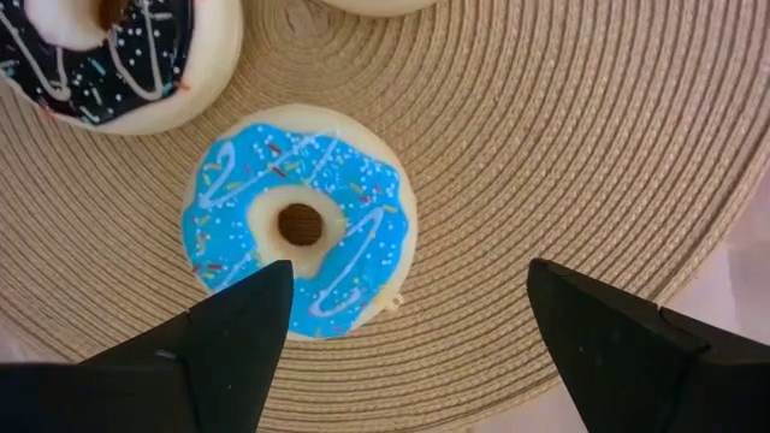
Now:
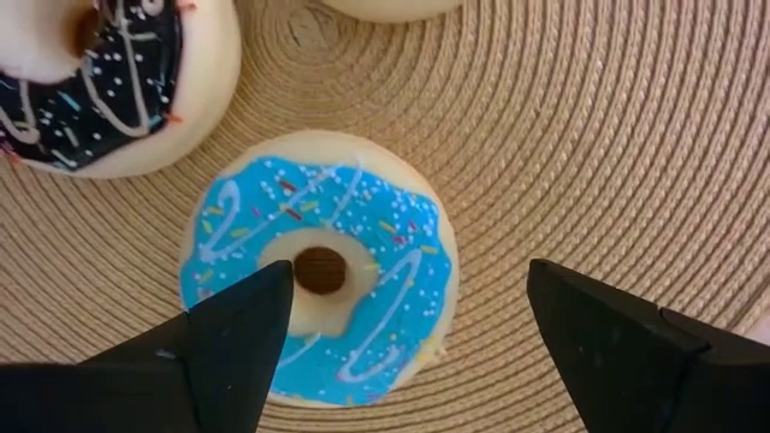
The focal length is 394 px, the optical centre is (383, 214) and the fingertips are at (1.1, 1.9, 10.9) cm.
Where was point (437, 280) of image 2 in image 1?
[395, 235]
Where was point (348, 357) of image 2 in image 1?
[318, 295]
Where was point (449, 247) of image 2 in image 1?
[407, 208]
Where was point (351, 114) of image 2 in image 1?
[335, 93]
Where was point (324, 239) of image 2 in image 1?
[303, 195]
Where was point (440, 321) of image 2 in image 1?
[397, 270]
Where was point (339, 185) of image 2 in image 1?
[318, 151]
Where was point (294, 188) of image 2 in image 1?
[280, 151]
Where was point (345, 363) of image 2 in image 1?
[315, 300]
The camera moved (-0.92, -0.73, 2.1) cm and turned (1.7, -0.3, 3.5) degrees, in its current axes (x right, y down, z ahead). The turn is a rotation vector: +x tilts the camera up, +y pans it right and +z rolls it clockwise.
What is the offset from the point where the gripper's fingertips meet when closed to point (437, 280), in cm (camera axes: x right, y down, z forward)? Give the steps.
In image 1: (395, 235)
Lens distortion: small
Corrected for the turn = (395, 235) rotated by (-1.7, 0.3, -3.5) degrees = (399, 246)
Shift in x = 399 - 437 = -38 px
Pixels from centre = 399 - 383 = 16 px
Depth = (focal length * move right - pixels from centre * move ahead) / shift = (394 * (-0.92) - 16 * 2.1) / (-38) = (-362.48 - 33.6) / (-38) = -396.08 / (-38) = 10.4 cm
Right of the camera = (x - centre x) * depth / focal length = (437 - 383) * 10.4 / 394 = 1.4 cm
Down from the camera = (y - centre y) * depth / focal length = (280 - 214) * 10.4 / 394 = 1.7 cm
From the fingertips = (right, down, depth) - fingertips = (1.4, 1.7, 10.4) - (1.1, 1.9, 10.9) = (0.3, -0.2, -0.5) cm
Between the fingers? yes
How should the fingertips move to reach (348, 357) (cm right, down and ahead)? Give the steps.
In image 1: (318, 295)
Lens distortion: small
Corrected for the turn = (318, 295) rotated by (-1.7, 0.3, -3.5) degrees = (325, 311)
Shift in y = 311 - 357 = -46 px
Pixels from centre = 311 - 214 = 97 px
Depth = (focal length * move down - pixels from centre * move ahead) / shift = (394 * (-0.73) - 97 * 2.1) / (-46) = (-287.62 - 203.7) / (-46) = -491.32 / (-46) = 10.7 cm
Right of the camera = (x - centre x) * depth / focal length = (348 - 383) * 10.7 / 394 = -1.0 cm
Down from the camera = (y - centre y) * depth / focal length = (357 - 214) * 10.7 / 394 = 3.9 cm
From the fingertips = (right, down, depth) - fingertips = (-1.0, 3.9, 10.7) - (1.1, 1.9, 10.9) = (-2.1, 2.0, -0.2) cm
Between the fingers? no
